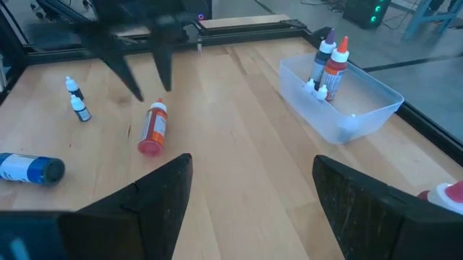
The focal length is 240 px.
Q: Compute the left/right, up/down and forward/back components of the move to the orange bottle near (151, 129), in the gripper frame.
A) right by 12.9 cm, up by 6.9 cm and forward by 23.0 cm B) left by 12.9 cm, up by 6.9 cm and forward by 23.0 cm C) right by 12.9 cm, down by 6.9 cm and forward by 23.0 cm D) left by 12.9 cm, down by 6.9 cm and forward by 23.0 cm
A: D
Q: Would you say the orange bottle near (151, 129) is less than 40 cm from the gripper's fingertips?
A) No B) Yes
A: B
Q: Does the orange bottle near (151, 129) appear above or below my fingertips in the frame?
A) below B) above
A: B
